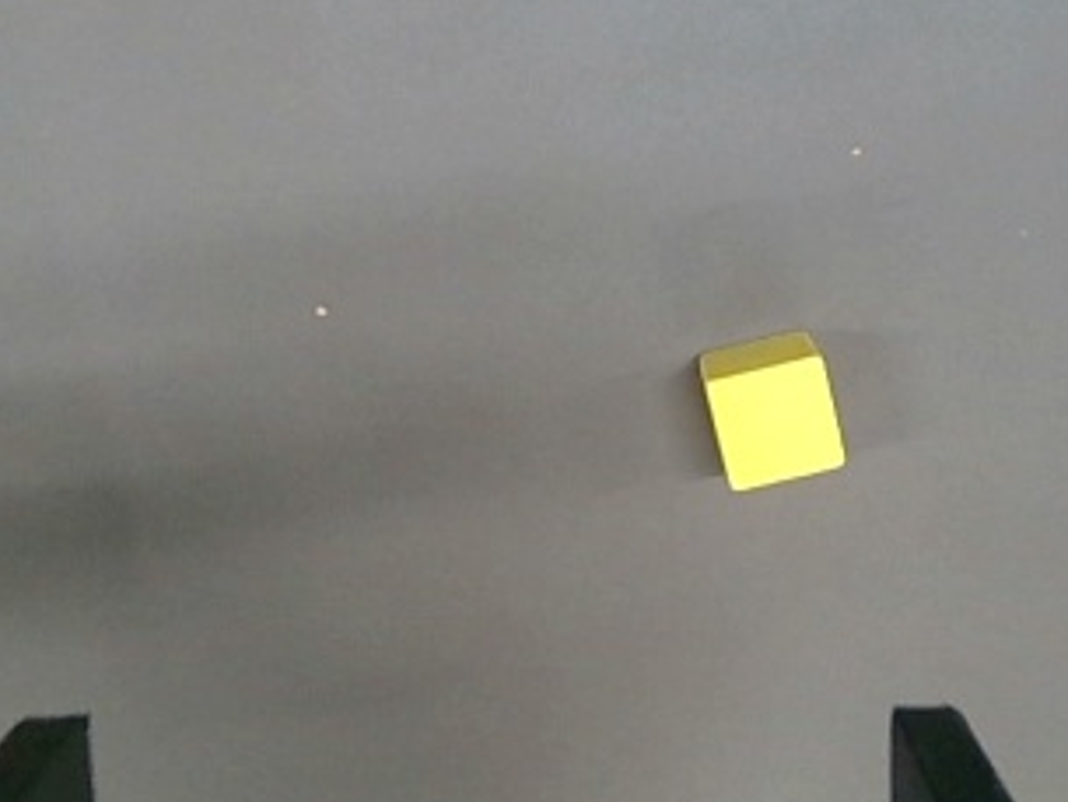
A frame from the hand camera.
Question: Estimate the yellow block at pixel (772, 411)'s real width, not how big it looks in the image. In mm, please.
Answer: Looks like 49 millimetres.

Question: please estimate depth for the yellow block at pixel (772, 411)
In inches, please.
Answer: I'd estimate 21.9 inches.

